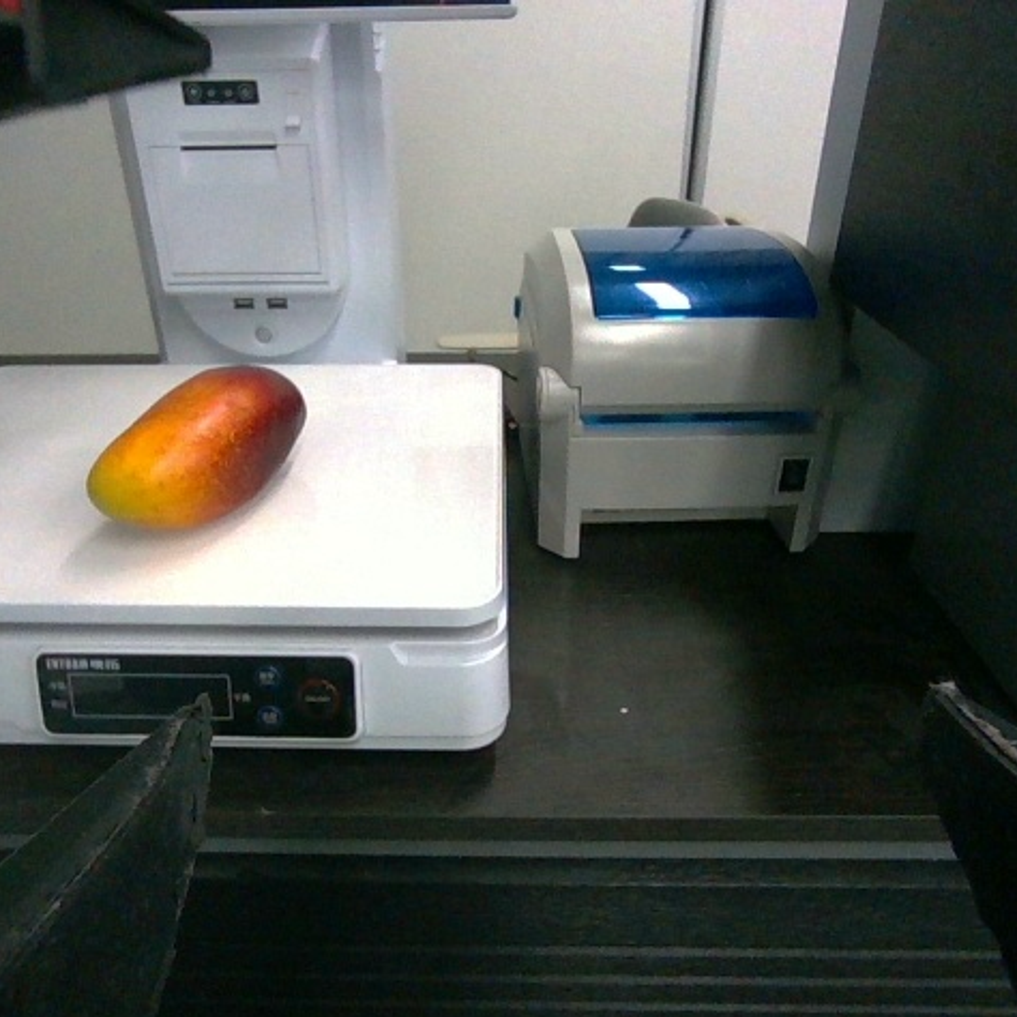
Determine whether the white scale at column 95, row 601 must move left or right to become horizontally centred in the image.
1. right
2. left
1
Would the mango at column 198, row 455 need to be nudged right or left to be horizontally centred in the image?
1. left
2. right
2
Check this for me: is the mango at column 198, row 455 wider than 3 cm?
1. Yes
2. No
1
